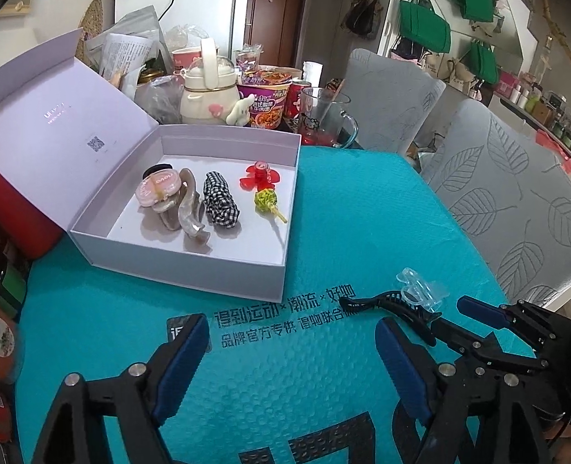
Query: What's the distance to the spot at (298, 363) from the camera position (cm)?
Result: approximately 18.6 cm
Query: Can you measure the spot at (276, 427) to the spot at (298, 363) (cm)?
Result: approximately 5.8 cm
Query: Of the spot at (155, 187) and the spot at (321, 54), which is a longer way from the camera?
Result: the spot at (321, 54)
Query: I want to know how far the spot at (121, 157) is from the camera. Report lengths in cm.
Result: approximately 25.6 cm
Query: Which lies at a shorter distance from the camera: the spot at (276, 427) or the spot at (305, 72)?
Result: the spot at (276, 427)
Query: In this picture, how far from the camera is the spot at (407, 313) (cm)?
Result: approximately 21.2 cm
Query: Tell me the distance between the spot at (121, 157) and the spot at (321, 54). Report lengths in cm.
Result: approximately 320.5 cm
